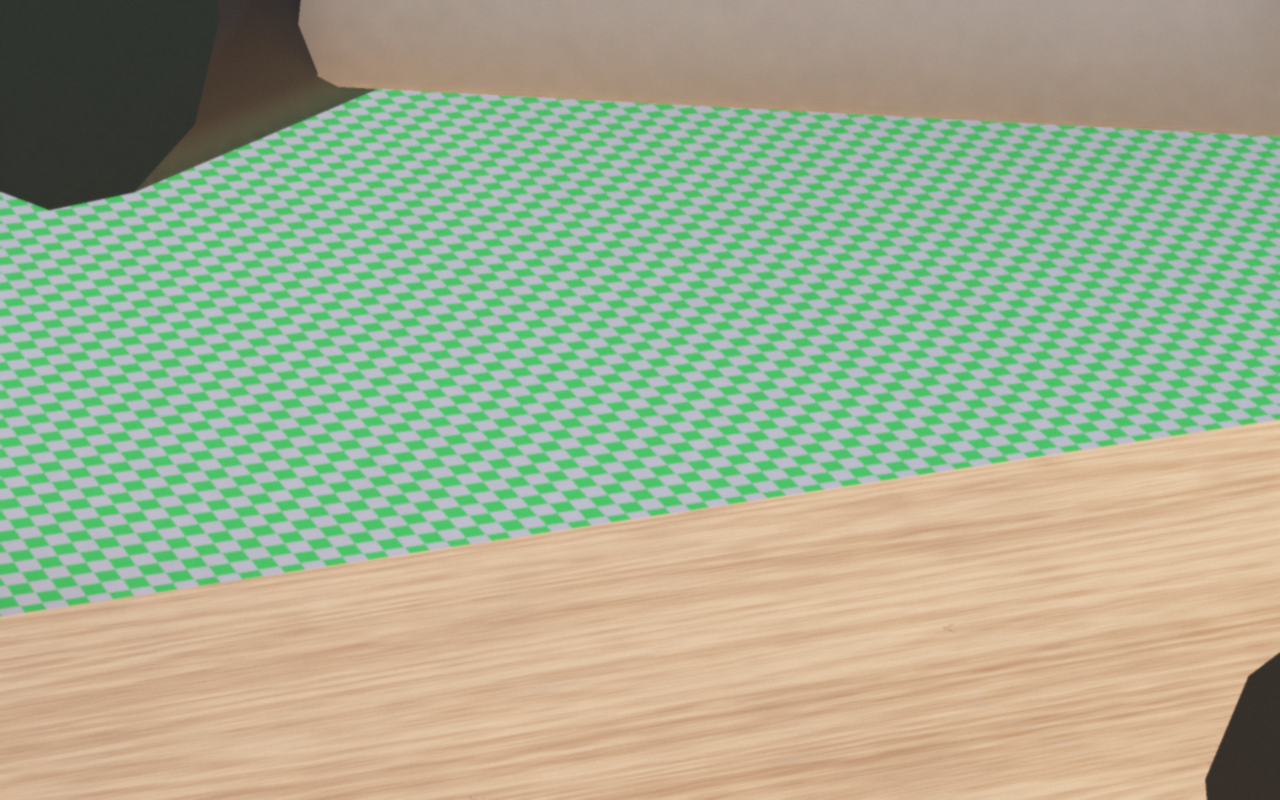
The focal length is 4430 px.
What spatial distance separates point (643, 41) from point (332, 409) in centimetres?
219.1

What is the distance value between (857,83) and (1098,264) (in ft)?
8.212

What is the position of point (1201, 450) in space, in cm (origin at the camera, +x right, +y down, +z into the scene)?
(13.8, 1.2, 109.2)

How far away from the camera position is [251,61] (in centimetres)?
69.2

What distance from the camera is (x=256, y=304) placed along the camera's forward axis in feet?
9.806

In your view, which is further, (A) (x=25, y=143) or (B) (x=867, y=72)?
(A) (x=25, y=143)

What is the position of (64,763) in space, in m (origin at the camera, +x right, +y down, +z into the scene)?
(-0.120, 0.076, 0.920)

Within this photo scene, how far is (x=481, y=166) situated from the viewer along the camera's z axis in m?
3.234

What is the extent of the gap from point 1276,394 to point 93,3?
232.9cm

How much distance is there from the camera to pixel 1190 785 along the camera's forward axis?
942 mm

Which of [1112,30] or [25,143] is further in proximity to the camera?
[25,143]

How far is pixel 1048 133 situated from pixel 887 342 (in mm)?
426

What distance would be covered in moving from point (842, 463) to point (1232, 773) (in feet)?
7.156

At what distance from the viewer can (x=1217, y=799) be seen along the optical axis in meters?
0.648

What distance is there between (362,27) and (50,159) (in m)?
0.057

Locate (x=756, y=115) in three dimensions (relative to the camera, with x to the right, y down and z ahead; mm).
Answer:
(88, -216, 3360)

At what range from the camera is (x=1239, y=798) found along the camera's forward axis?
0.646m

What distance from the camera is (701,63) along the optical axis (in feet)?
2.192

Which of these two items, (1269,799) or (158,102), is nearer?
(1269,799)

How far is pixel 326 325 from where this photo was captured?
2965 millimetres

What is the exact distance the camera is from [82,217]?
3.103 meters
